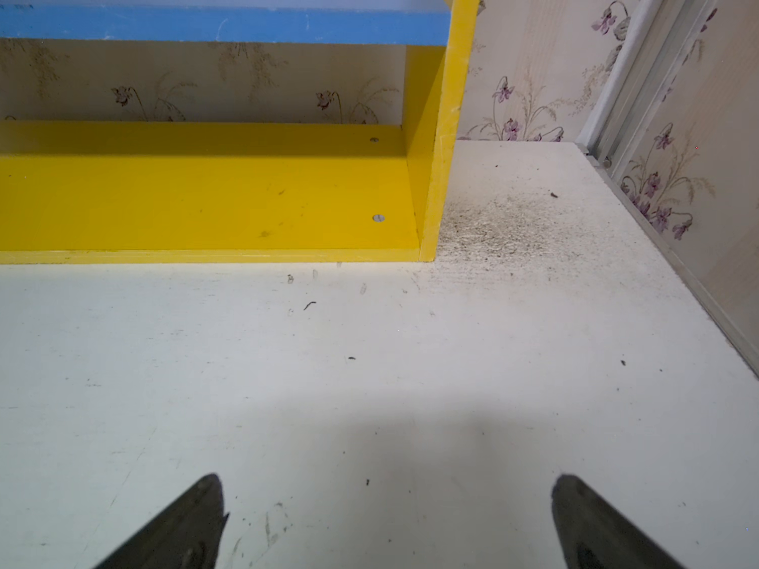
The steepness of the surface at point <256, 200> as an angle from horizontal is 2°.
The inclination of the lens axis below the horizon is 47°.
